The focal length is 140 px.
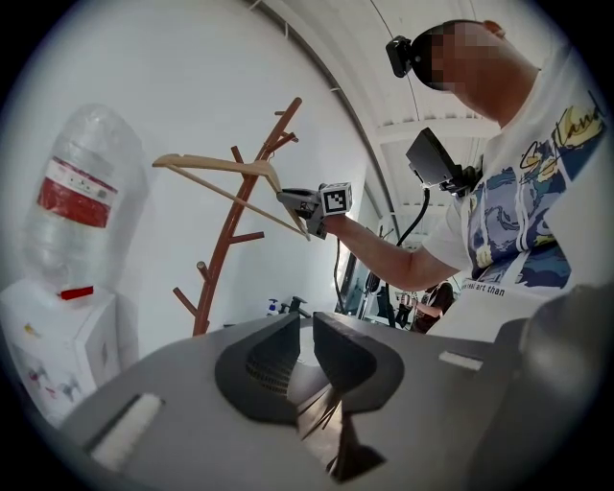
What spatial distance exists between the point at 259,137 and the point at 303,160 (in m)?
0.318

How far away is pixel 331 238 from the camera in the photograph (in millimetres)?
1147

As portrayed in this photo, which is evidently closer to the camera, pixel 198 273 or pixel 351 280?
pixel 198 273

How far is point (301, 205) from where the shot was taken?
1.238ft

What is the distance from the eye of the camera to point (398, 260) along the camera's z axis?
1.180ft

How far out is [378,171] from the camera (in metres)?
1.884

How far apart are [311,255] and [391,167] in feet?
6.241

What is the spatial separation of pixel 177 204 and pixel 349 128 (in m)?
1.632

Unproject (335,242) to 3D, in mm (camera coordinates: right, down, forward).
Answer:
(237, -10, 1196)

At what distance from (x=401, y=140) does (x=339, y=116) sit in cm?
75.4

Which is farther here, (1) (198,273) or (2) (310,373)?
(1) (198,273)

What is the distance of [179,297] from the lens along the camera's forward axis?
0.286 meters

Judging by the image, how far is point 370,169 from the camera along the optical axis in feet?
5.974

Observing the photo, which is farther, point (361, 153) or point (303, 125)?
point (361, 153)

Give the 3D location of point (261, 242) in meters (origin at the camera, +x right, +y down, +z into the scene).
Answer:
(-0.223, -0.006, 0.690)

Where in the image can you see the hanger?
[215, 165]

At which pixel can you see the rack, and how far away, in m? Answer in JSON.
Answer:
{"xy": [236, 240], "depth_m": 0.341}

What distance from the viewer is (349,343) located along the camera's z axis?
0.219 feet

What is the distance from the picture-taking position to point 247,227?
0.625 meters
